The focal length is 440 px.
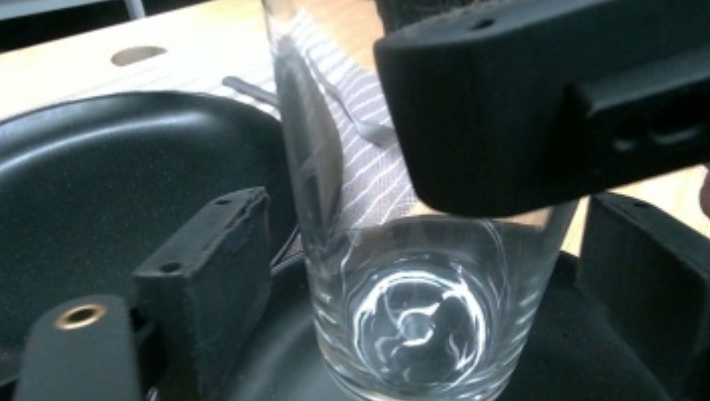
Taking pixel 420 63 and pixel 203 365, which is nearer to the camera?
pixel 420 63

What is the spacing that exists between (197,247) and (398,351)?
0.178 ft

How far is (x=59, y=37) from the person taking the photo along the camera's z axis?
180.3cm

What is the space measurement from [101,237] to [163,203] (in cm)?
3.5

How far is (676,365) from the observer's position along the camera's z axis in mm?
84

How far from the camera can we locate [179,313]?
0.270ft

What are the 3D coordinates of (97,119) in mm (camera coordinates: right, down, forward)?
(-170, -54, 297)

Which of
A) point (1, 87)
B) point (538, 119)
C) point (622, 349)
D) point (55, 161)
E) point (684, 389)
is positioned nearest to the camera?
point (538, 119)

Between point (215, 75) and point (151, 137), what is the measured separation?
4.71 inches

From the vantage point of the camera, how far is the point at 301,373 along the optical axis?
17.3cm

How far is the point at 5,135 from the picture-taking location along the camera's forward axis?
10.55 inches

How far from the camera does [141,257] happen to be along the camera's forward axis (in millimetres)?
226

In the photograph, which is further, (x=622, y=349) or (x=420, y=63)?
(x=622, y=349)

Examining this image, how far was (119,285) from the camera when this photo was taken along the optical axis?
211 millimetres

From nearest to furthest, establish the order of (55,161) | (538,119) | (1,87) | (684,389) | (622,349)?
(538,119) < (684,389) < (622,349) < (55,161) < (1,87)

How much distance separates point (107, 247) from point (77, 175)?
67 mm

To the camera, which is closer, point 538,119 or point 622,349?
point 538,119

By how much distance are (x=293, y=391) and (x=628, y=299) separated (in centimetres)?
12.2

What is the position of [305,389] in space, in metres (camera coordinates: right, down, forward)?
(-0.019, 0.073, 0.170)

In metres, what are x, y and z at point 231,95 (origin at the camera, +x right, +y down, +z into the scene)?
(-0.102, -0.088, 0.367)

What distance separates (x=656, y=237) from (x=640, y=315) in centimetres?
1.9

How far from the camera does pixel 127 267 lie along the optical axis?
220mm

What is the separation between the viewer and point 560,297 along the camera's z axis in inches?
7.65
